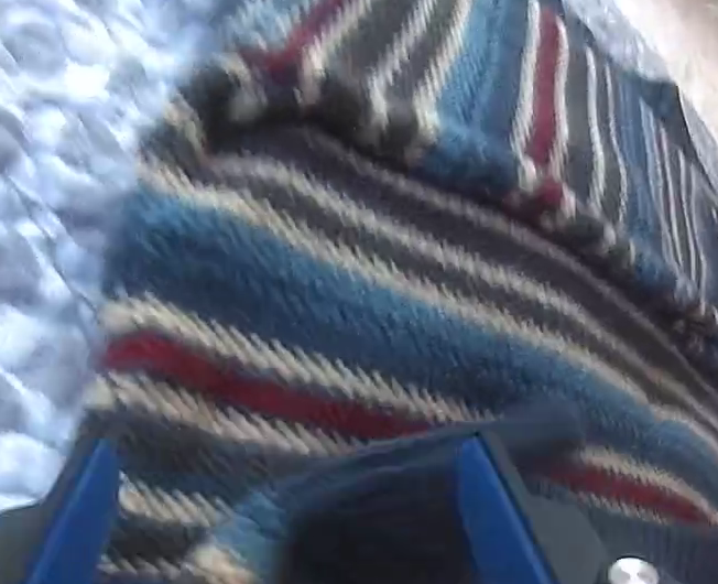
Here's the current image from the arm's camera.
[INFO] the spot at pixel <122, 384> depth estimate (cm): 16.2
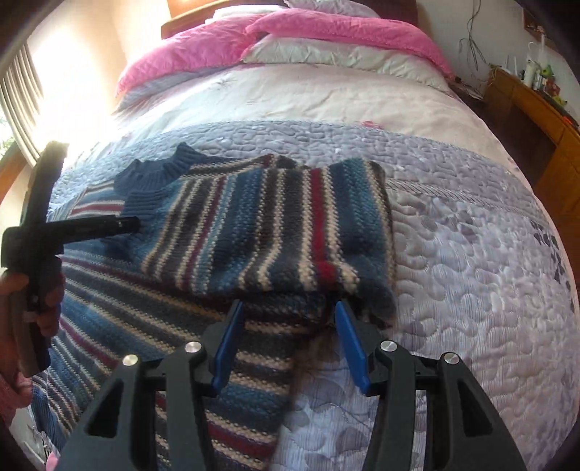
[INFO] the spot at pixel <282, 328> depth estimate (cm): 15.2
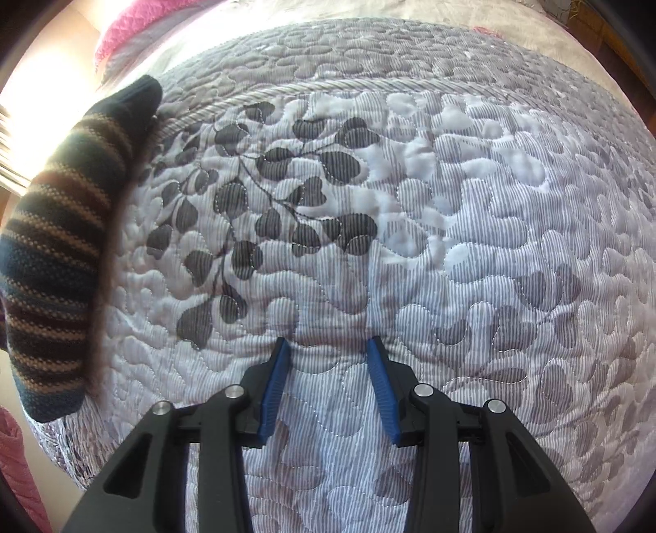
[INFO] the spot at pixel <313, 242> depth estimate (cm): 12.2
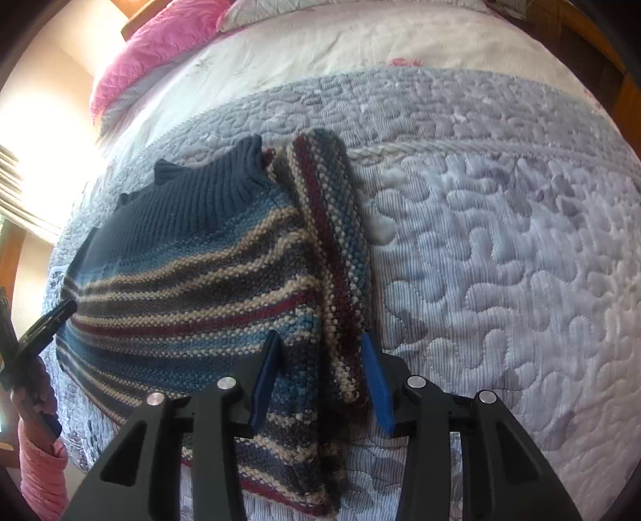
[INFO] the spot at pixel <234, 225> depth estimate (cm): 16.4
